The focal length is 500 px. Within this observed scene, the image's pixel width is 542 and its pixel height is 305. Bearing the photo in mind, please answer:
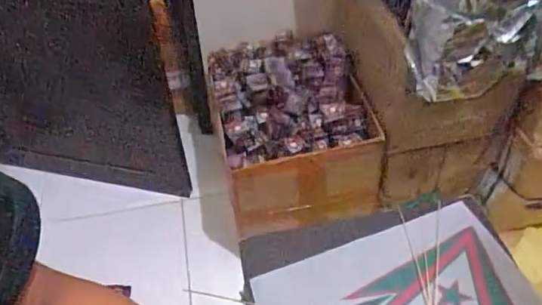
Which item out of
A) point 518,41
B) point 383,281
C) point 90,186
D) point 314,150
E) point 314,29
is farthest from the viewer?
point 90,186

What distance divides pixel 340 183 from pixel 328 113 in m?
0.197

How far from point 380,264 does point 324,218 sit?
2.302 feet

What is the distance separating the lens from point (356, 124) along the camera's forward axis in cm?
142.5

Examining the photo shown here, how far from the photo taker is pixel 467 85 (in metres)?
1.142

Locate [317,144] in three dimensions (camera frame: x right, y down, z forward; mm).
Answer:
(129, -22, 1404)

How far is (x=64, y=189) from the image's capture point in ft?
6.037

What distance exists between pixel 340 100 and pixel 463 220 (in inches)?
27.68

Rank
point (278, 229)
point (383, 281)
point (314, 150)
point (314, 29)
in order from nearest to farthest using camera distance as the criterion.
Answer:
1. point (383, 281)
2. point (314, 150)
3. point (278, 229)
4. point (314, 29)

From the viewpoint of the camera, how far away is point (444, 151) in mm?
1527

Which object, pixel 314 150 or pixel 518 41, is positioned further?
pixel 314 150

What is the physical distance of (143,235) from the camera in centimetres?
180.4

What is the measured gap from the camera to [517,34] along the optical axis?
1019mm

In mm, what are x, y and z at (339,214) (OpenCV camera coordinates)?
(200, 180, 1479)

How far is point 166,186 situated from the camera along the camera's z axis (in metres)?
1.876

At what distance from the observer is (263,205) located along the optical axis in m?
1.437

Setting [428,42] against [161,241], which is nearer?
[428,42]

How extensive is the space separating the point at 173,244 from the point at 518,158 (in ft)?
3.793

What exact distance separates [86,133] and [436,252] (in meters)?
1.407

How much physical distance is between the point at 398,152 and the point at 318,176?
1.121ft

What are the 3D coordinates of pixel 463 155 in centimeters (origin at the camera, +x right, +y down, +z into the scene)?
(58.4, 0.8, 152.7)

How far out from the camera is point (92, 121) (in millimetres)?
1790

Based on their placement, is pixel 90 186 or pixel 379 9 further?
pixel 90 186
